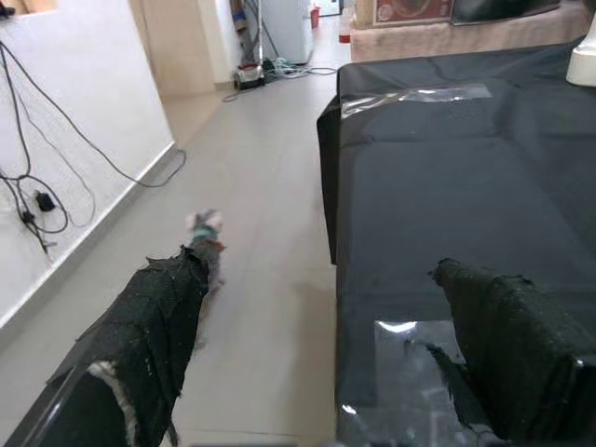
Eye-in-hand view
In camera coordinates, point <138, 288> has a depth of 3.0 in.
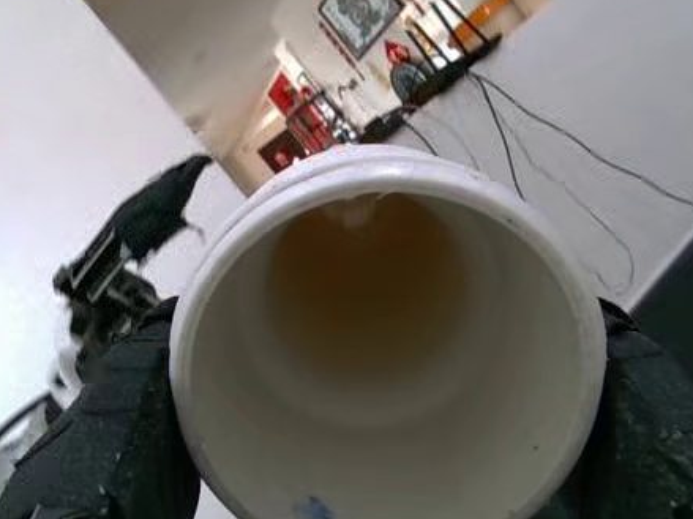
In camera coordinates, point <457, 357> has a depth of 4.2 in.
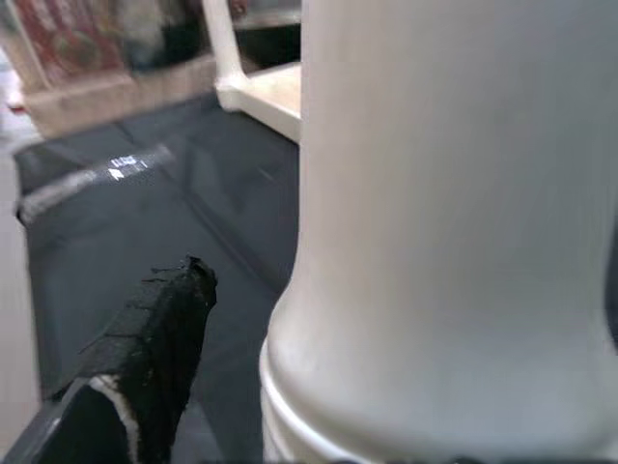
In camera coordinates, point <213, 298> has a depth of 4.1 in.
